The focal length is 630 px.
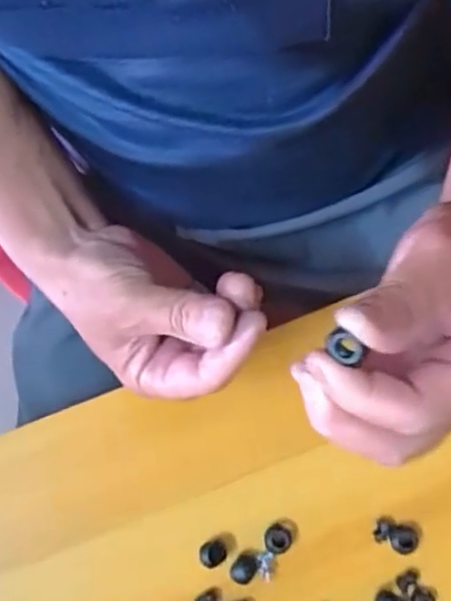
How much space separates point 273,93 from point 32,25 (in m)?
0.128

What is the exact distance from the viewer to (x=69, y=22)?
0.267 m

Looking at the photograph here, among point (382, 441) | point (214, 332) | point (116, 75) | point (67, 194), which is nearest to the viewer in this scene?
point (382, 441)

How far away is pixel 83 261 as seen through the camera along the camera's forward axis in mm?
324

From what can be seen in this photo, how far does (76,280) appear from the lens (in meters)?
0.324

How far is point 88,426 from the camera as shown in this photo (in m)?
0.442

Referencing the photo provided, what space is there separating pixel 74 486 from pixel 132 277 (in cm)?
18.3

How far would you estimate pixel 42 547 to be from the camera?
0.406m

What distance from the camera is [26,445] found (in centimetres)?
42.3

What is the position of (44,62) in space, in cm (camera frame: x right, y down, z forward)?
(-9.7, -12.7, 32.8)

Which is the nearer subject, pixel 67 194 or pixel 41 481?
pixel 67 194

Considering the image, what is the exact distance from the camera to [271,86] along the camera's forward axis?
0.329 metres

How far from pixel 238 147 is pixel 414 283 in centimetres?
15.4

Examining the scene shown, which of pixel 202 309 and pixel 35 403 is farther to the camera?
pixel 35 403

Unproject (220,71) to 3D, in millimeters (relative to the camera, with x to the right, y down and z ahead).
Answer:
(-2, -118, 318)

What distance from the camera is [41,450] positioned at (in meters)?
0.421

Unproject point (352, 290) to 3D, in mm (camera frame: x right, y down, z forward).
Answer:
(95, -8, 480)

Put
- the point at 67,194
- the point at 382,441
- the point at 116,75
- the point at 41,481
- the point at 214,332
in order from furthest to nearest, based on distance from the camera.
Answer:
the point at 41,481, the point at 67,194, the point at 116,75, the point at 214,332, the point at 382,441

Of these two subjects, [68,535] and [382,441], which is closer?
[382,441]

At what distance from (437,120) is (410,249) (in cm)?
17.8

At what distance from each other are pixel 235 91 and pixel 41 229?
129 mm

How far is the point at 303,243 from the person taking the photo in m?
0.484

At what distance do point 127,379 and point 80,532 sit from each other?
14.7cm
